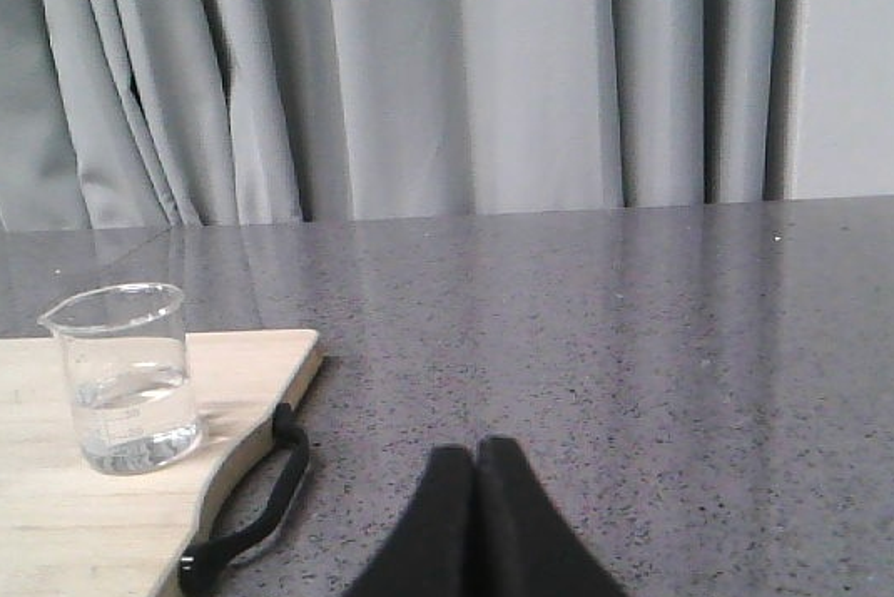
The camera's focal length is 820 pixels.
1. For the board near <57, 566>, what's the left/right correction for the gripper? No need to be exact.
0.13 m to the left.
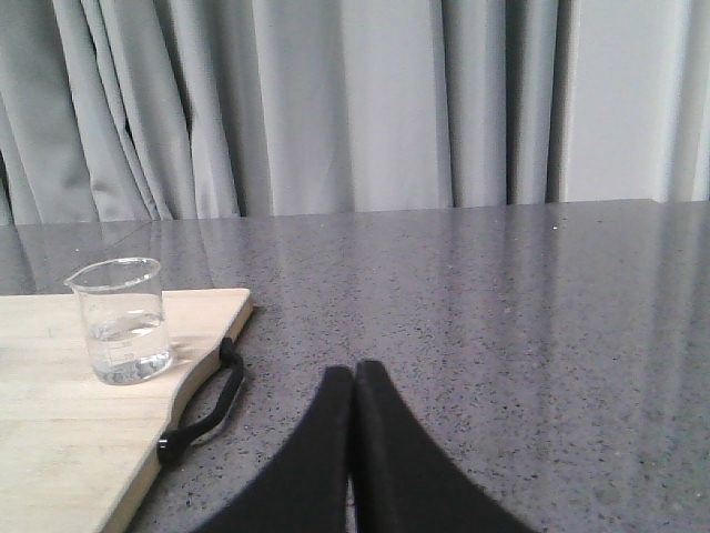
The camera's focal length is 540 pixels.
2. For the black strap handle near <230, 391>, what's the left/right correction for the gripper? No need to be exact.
0.07 m to the left.
